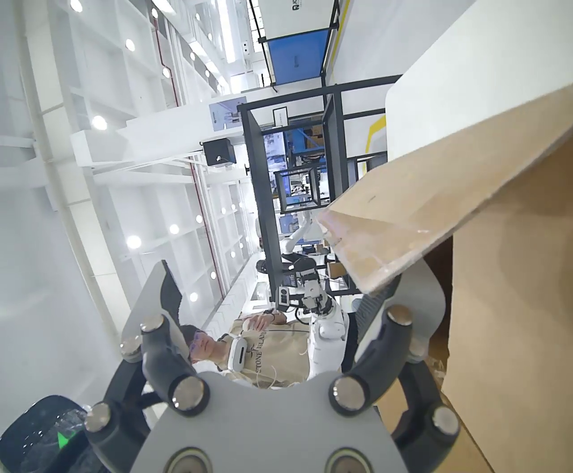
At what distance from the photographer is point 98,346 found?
2.981 meters

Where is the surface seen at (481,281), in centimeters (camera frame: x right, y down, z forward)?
(14.1, 2.9, 14.4)

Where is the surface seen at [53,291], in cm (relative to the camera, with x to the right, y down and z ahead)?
(-280.9, 62.7, 253.9)

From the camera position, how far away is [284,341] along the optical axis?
102.2cm

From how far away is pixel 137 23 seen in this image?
134.68 inches

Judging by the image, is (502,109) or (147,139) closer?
(502,109)

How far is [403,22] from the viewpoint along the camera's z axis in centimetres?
135.5

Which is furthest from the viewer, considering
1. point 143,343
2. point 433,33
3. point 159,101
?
point 159,101

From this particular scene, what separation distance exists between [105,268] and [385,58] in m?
4.210

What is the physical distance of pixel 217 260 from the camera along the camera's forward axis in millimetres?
5527

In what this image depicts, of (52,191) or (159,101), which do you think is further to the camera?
(159,101)

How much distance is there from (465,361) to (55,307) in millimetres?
3827

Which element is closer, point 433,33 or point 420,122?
point 420,122

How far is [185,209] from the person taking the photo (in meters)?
5.101

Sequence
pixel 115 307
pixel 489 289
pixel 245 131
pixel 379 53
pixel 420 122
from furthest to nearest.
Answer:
pixel 115 307 > pixel 379 53 > pixel 245 131 > pixel 420 122 > pixel 489 289

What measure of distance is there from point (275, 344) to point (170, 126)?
382.6cm

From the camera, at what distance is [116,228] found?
3448 millimetres

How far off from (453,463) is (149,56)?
573.5 centimetres

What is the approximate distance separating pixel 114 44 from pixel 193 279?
15.004 ft

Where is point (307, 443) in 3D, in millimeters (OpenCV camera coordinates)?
(7, 48, 50)

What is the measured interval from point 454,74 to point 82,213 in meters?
3.945

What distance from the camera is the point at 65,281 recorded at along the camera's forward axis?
8.820 feet

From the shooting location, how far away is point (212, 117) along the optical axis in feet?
11.283
